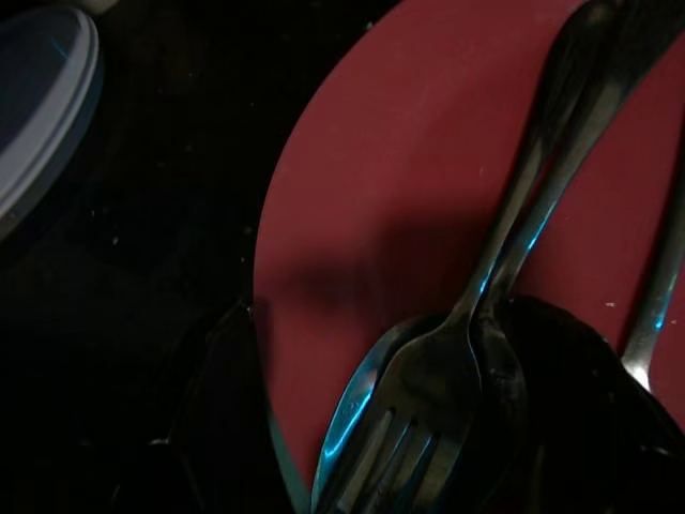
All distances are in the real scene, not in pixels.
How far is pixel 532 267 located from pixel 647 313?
0.026m

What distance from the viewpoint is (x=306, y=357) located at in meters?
0.107

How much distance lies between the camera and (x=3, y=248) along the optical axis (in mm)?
218

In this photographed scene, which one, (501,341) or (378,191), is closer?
(501,341)

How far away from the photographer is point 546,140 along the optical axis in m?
0.113

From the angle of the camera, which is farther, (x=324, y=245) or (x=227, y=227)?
(x=227, y=227)

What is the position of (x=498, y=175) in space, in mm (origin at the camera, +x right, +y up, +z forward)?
(43, 22, 123)

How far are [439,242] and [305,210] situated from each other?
40mm

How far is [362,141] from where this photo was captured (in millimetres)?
131

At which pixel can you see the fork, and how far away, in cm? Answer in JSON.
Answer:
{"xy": [429, 408], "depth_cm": 10.0}

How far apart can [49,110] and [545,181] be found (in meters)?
0.252

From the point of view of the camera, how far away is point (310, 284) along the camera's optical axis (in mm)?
117

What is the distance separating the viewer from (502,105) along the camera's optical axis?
0.125 m

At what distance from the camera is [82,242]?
0.199 m

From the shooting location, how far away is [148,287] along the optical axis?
171 mm

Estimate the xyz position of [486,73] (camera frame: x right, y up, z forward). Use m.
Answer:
(0.041, 0.053, 0.127)

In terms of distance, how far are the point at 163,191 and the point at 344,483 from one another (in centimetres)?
14.7
